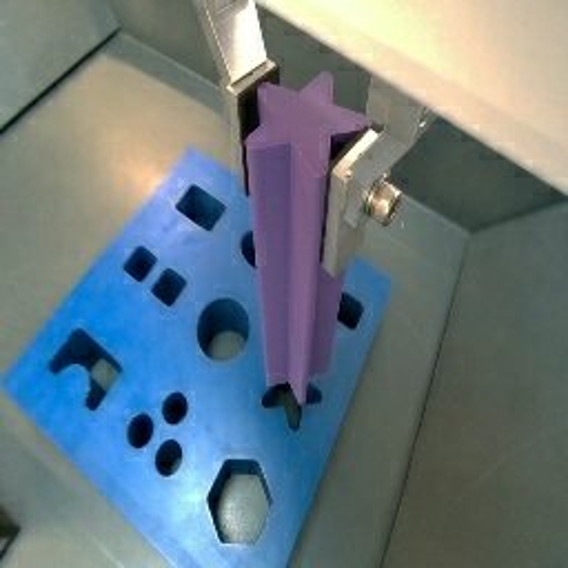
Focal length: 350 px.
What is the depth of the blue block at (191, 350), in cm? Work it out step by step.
Real span: about 22.9 cm
Endpoints: (91, 270), (327, 458)
Span in the image = sqrt((327 - 91)^2 + (458 - 270)^2) = 302 px
Distance from the camera = focal length * real span / span in the image = 350 * 22.9 / 302 = 26.5 cm
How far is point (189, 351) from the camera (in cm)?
27.7
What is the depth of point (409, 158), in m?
0.399
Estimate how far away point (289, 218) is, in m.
0.140
